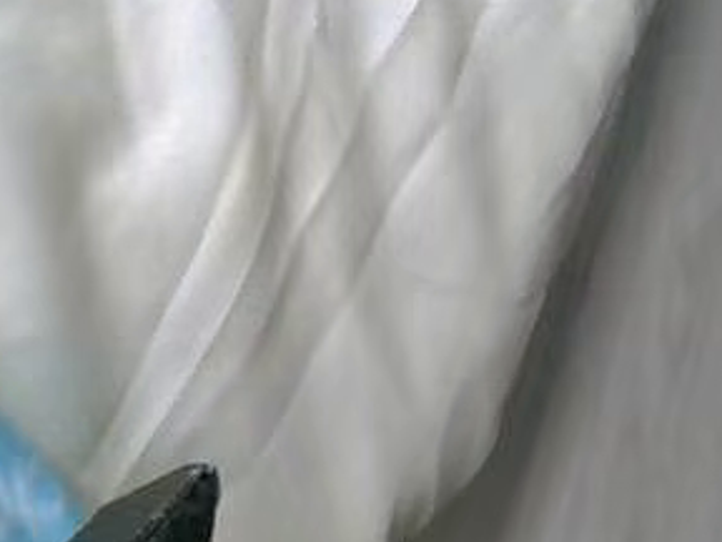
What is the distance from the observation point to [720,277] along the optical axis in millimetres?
762

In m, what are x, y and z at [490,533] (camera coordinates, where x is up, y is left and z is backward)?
(-0.172, -0.085, -0.643)

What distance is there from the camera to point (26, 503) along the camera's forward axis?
0.167 m

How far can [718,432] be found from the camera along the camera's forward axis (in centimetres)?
70.0

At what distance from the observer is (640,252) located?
0.763 metres

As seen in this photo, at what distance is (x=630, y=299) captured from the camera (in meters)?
0.740

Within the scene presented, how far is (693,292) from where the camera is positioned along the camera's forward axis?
0.752 metres

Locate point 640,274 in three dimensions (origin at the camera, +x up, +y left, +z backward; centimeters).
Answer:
(-0.3, -21.2, -75.3)

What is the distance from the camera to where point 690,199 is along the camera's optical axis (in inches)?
31.23

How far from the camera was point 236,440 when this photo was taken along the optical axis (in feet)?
0.722

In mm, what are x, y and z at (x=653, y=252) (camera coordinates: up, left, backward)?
(14, -225, -764)

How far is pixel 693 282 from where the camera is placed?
75.7 centimetres
